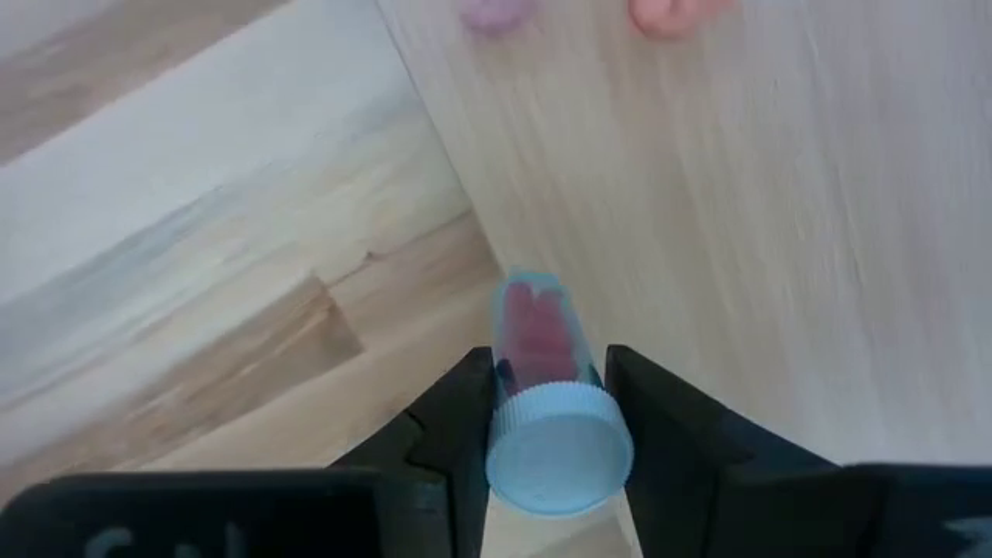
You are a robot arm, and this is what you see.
Give me the width of the white cap, please. [centimetres] Just the number.
=> 2.4
Give the depth of the white cap relative to the camera. [centimetres] Just the number.
=> 8.2
